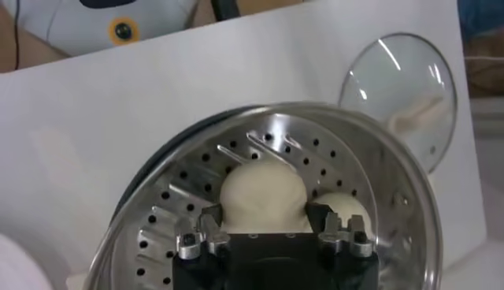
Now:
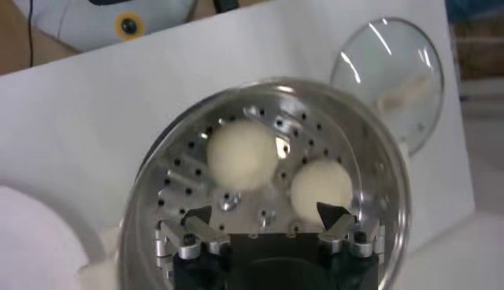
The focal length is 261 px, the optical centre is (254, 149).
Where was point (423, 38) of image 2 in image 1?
[435, 54]
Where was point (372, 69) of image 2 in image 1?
[382, 86]
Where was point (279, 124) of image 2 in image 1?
[288, 151]
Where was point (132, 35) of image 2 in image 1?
[126, 41]
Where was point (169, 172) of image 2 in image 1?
[156, 209]
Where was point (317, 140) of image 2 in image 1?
[330, 169]
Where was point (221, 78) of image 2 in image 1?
[221, 92]
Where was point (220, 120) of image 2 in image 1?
[218, 147]
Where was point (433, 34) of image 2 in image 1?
[446, 51]
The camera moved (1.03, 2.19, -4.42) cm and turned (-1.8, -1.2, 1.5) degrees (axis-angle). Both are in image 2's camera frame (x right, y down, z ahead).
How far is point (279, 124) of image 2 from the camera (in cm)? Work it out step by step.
Match in image 1: (288, 151)
Lens distortion: small
With the camera's turn undone = (288, 151) rotated by (1.8, 1.2, -1.5) degrees = (294, 142)
Shift in y = 142 − 124 = 18 px
Pixels from centre = 142 − 149 = -7 px
Depth = (focal length × move down − pixels from centre × move ahead) / shift = (261 × 2.19 − (-7) × (-4.42)) / 18 = (571.59 − 30.94) / 18 = 540.65 / 18 = 30.0 cm
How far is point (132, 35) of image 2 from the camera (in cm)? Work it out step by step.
Match in image 1: (126, 41)
Lens distortion: small
With the camera's turn undone = (126, 41) rotated by (1.8, 1.2, -1.5) degrees = (128, 36)
Shift in x = 128 − 132 = -4 px, too small to triangulate
Estimated depth ≈ 82.0 cm
